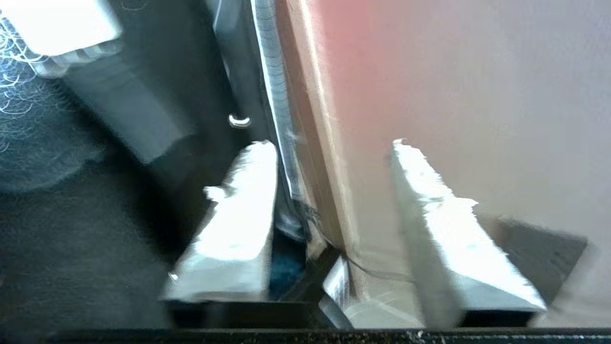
depth to the spot at (322,247):
687 millimeters
extra depth of the spot at (450,15) over the spot at (570,32):
41 millimeters
the spot at (508,18) camera depth:
275 millimeters
direct distance the spot at (374,79)–the spot at (572,75):
197 millimeters
real distance the spot at (583,40) to the spot at (450,15):
111 millimeters
distance camera to the spot at (583,40):
256 millimeters
depth at the spot at (374,79):
391 millimeters
distance between the spot at (570,32) and the spot at (322,247):
550 millimeters
